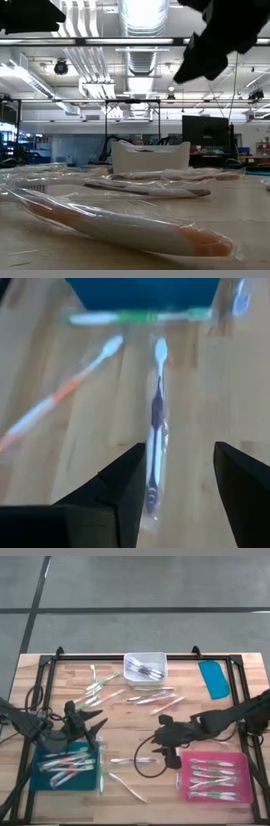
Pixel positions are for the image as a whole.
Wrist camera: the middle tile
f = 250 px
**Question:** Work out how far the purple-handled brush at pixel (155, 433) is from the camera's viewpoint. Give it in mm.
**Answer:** 245 mm

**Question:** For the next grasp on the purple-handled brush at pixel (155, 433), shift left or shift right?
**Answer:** left

